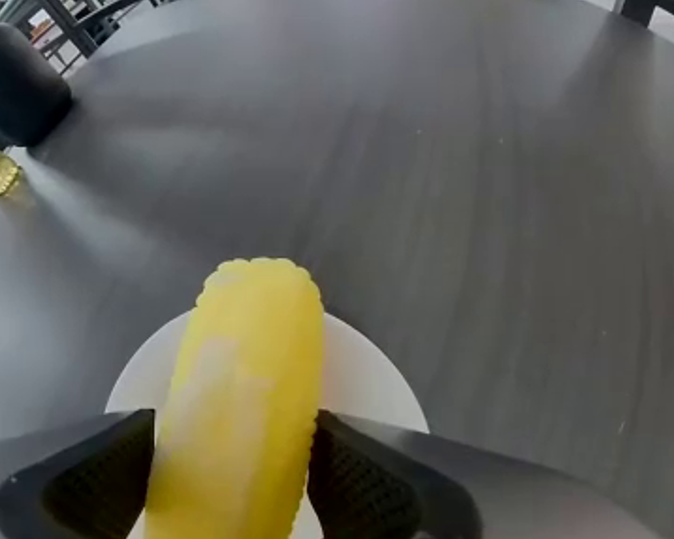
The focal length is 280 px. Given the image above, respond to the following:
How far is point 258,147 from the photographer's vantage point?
18.3 cm

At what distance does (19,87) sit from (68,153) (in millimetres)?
146

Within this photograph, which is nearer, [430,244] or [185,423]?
[185,423]

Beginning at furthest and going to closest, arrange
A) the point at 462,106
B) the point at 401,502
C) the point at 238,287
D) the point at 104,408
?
the point at 462,106
the point at 104,408
the point at 238,287
the point at 401,502

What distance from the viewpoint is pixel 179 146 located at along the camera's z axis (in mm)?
193

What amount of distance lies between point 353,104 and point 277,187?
0.09 metres

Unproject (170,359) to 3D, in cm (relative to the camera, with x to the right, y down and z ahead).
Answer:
(-8.0, 4.6, 12.0)

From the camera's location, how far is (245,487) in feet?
0.20

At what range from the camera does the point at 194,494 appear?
57 mm

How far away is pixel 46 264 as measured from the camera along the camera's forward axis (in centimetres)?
15.9

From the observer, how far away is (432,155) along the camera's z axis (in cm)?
17.0

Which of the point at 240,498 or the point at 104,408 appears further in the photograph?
the point at 104,408

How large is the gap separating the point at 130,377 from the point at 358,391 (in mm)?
114

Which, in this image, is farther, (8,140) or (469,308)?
(8,140)

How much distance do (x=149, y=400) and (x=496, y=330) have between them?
170 millimetres

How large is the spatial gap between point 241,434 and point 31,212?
34.5 centimetres

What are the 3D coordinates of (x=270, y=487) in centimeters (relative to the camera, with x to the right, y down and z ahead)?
(-1.4, 5.9, 6.4)

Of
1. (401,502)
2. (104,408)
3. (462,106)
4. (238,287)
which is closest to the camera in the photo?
(401,502)

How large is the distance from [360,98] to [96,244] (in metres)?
0.23

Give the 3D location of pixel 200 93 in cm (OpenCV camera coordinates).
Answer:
(-11.5, -16.8, 22.0)

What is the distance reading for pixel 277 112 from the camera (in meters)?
0.20

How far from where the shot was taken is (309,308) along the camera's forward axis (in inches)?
3.45

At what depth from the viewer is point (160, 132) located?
20.4 cm
